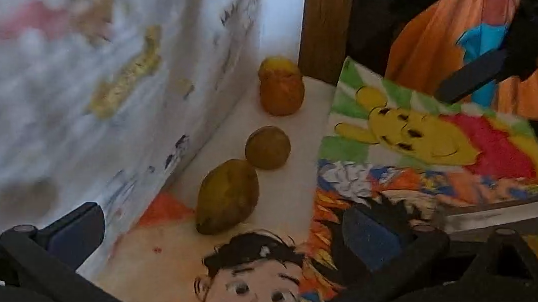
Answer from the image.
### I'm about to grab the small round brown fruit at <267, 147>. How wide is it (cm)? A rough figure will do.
5 centimetres

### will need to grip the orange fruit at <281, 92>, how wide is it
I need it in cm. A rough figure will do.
6 centimetres

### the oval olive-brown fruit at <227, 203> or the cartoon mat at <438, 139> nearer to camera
The oval olive-brown fruit

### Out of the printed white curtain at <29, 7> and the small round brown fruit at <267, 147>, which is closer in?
The printed white curtain

